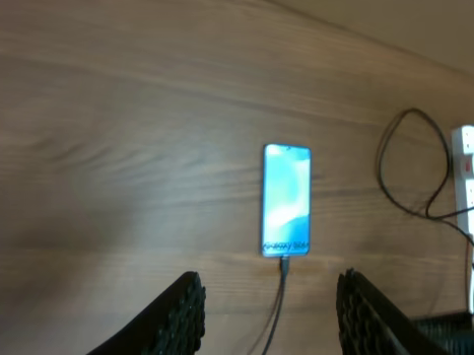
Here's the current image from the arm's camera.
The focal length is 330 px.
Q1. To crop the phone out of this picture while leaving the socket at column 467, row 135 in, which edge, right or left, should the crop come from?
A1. Left

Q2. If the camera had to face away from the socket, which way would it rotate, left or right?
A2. Left

